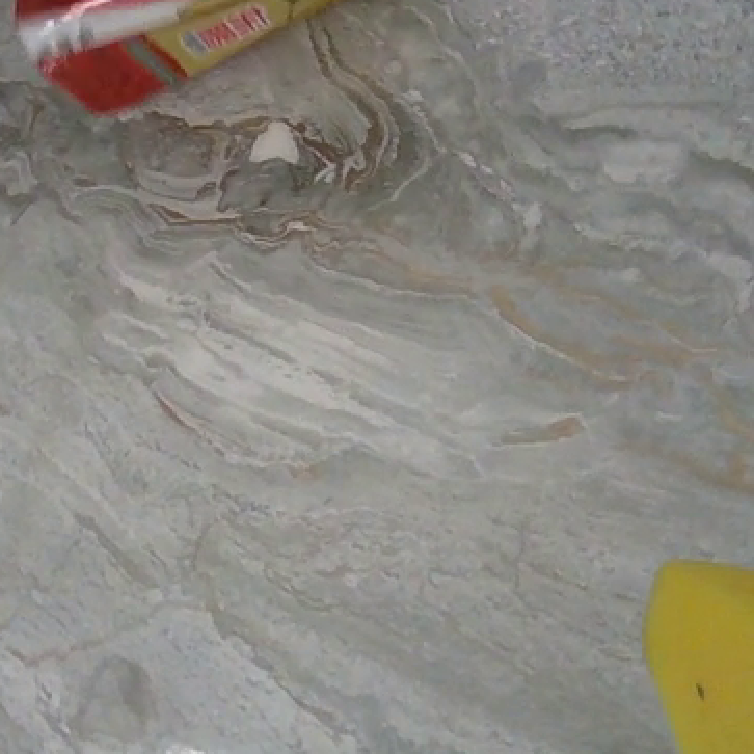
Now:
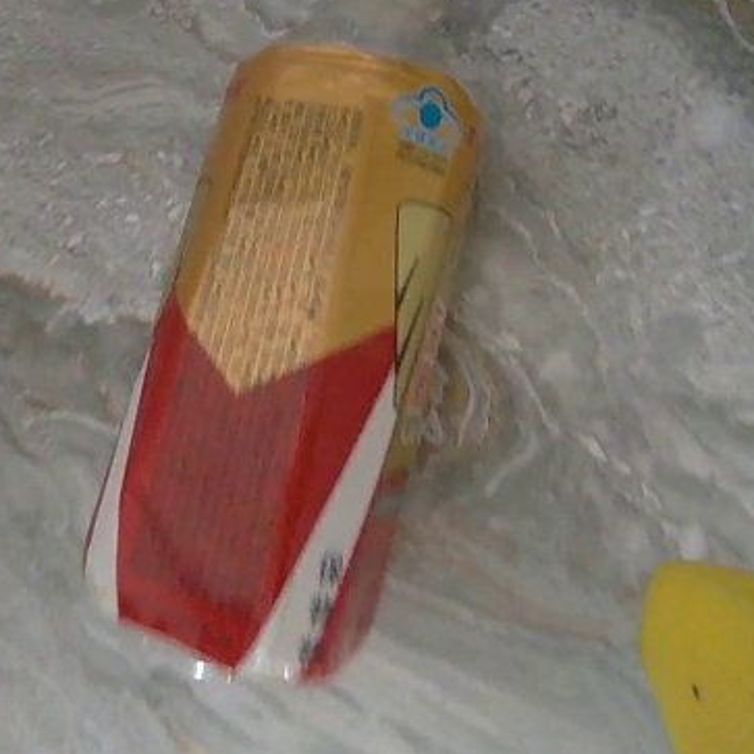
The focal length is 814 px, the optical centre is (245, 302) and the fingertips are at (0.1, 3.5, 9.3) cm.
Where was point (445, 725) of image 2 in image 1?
[354, 366]
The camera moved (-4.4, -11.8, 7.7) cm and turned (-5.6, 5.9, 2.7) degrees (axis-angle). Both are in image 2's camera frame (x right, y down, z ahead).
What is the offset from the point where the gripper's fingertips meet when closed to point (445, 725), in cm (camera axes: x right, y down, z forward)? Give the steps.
Match in image 1: (354, 366)
Lens distortion: small
Corrected for the turn = (354, 366) rotated by (5.6, -5.9, -2.7) degrees = (270, 283)
Disparity in y = 283 − 725 = -442 px
Pixels from centre = 283 − 302 = -19 px
Depth = (focal length × move down − pixels from centre × move ahead) / disparity = (814 × (-11.8) − (-19) × 7.7) / (-442) = (-9605.2 − (-146.3)) / (-442) = -9458.9 / (-442) = 21.4 cm
Right of the camera ≈ 5.3 cm
Down from the camera ≈ 11.3 cm
Offset = (right, down, depth) − fingertips = (5.3, 11.3, 21.4) − (0.1, 3.5, 9.3) = (5.2, 7.8, 12.1) cm
Between the fingers? no
